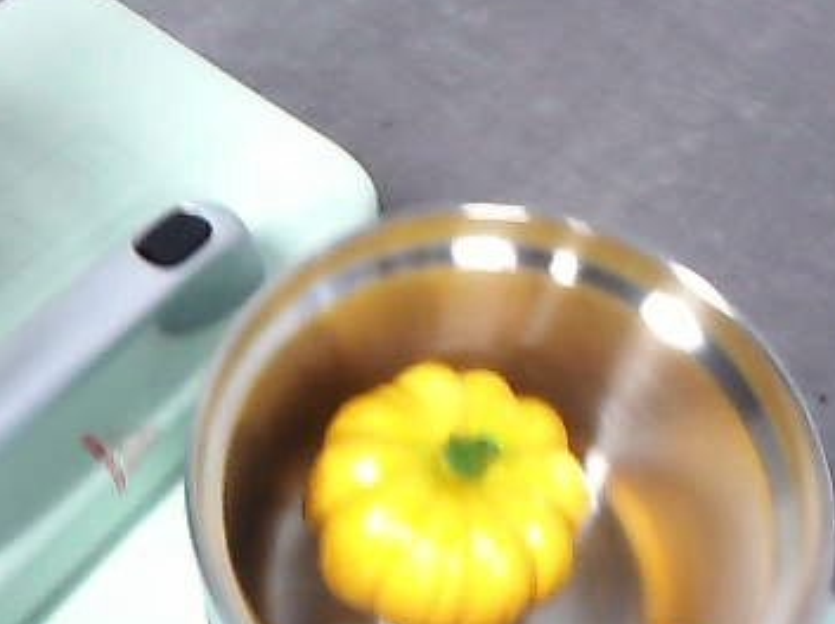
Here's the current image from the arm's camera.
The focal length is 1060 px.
Relative position in the image: is the handle right or left of the pumpkin?
Left.
Check this for me: is the pumpkin narrower than 5 centimetres?
No.
